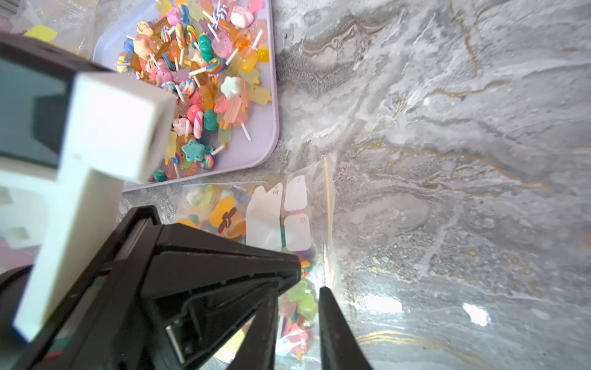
Prompt: How far past the fingertips, in the pointing direction, is the lilac tray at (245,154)?
Response: 5.8 inches

Prompt: What direction, left or right, puts the gripper in line with the lilac tray?
Response: Left

Prompt: How deep is the ziploc bag at (278,217) relative to the fingertips, in the gripper's pointing direction?
Response: 2.7 inches

